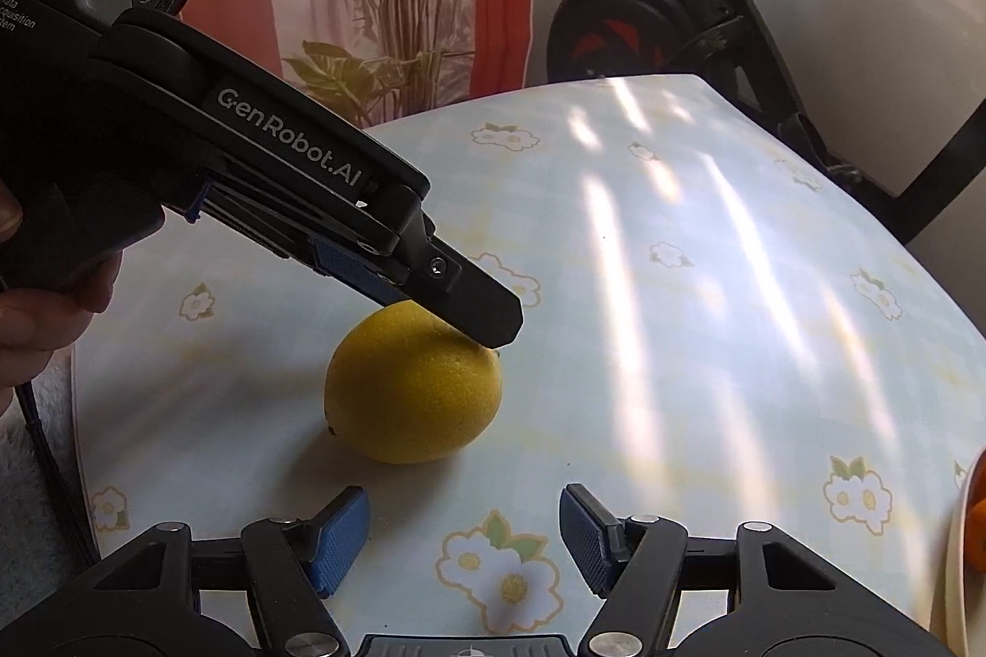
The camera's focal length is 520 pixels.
1. Does moving the exercise bike at [627, 8] a short way to the right in the image take it farther from the large yellow citrus fruit at [412, 385]?
yes
2. If the picture were flipped upside down, would the exercise bike at [627, 8] be below the large yellow citrus fruit at [412, 385]?
yes
3. Moving your eyes downward from the top of the picture, which do you hit first: the large yellow citrus fruit at [412, 385] or the exercise bike at [627, 8]?
the exercise bike
4. Going straight to the exercise bike at [627, 8] from the large yellow citrus fruit at [412, 385], does the wrist move toward the image's left or right side?
right
5. If this were one lens of a stereo pair, which would show the larger disparity between left and right images: the large yellow citrus fruit at [412, 385] or the exercise bike at [627, 8]?
the large yellow citrus fruit
